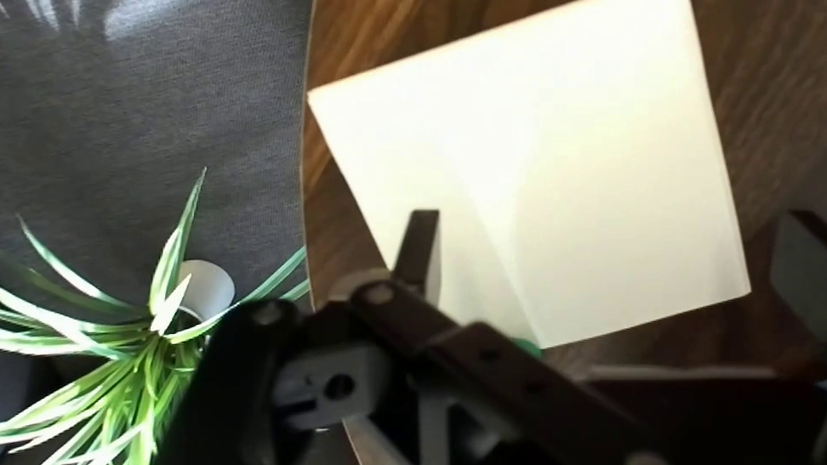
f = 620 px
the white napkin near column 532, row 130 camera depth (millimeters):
206
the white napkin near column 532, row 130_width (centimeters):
12
